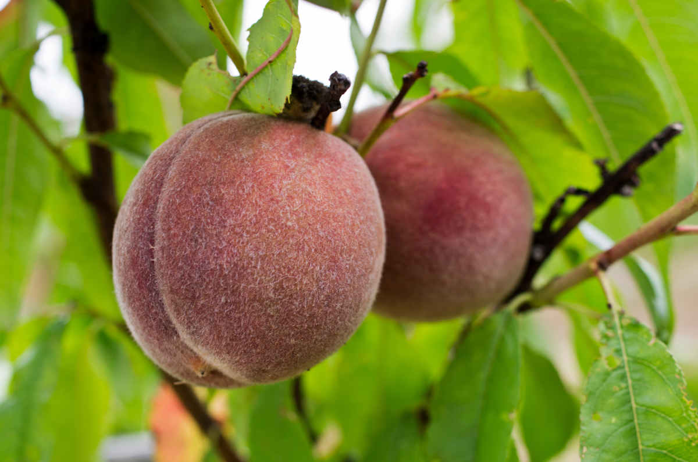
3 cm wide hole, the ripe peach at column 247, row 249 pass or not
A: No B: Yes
A: No
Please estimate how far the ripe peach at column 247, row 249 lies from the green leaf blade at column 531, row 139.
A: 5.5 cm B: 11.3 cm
B: 11.3 cm
